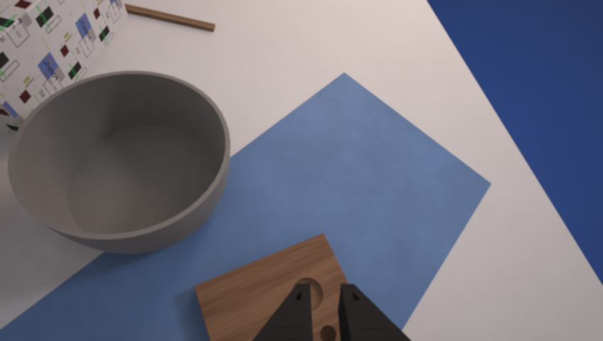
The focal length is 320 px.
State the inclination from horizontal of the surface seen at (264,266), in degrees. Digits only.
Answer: 0
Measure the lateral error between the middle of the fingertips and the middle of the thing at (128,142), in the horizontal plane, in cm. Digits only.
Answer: 17.0
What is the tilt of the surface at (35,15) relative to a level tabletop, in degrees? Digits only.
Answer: 90
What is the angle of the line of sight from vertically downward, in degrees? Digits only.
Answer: 31
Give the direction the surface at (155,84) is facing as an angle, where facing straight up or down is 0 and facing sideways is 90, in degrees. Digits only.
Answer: 89
